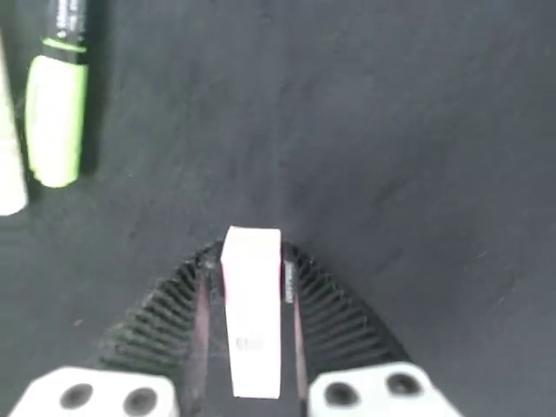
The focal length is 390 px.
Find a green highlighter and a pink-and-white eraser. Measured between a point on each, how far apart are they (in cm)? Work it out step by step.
Green highlighter: at (56, 84), depth ~ 12.3 cm
Pink-and-white eraser: at (246, 303), depth ~ 12.5 cm
Offset across the image ~ 9.1 cm
Depth offset = 12.5 - 12.3 = 0.2 cm
Total distance = sqrt(offset across the image**2 + depth offset**2) = sqrt(9.1**2 + 0.2**2) = 9.1 cm
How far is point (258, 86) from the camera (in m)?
0.135
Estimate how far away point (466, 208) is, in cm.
15.9
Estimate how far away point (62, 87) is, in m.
0.124
